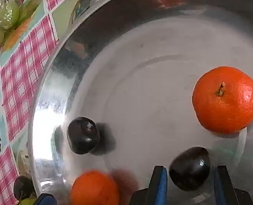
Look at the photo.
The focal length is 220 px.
what depth is the dark plum at x=190, y=168 at
Give it in centimeters. A rough figure will do. Leave out the unit.
Answer:
11
Is the point at x=67, y=131 more distant from the camera than 8.4 cm?
Answer:
yes
Give me the range from the camera to the blurred mandarin at x=93, y=194. Give it in centimeters. A rough figure will do. Leave out the unit.
Answer:
15
